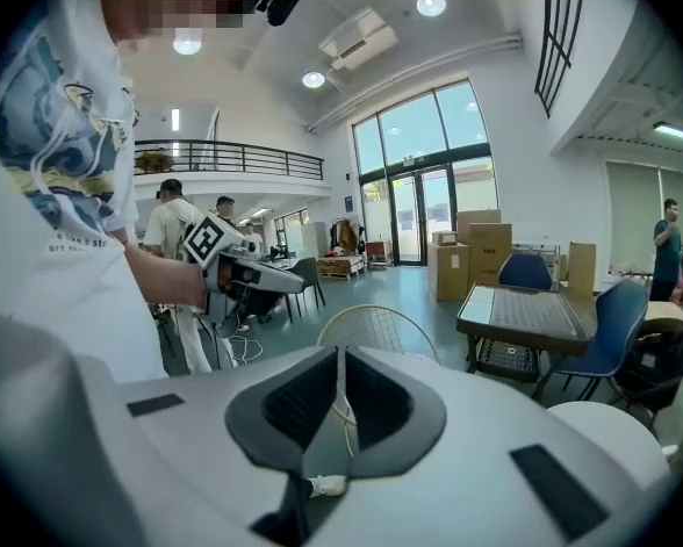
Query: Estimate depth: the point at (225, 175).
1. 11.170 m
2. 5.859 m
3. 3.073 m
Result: 3
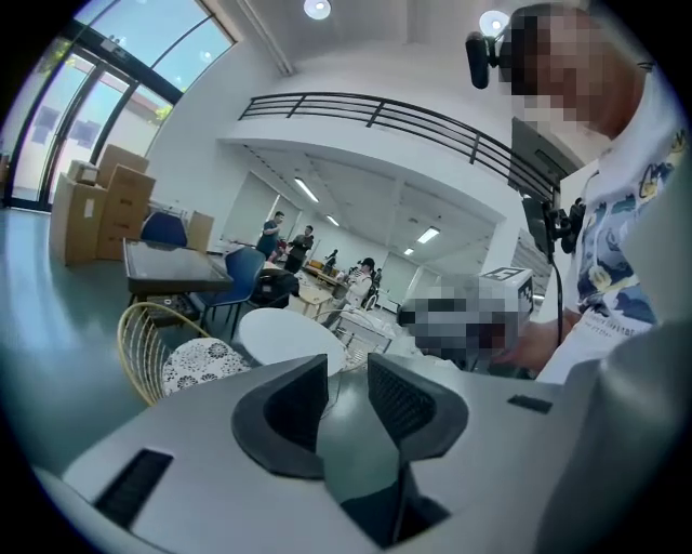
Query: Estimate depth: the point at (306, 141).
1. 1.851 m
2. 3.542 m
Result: 1
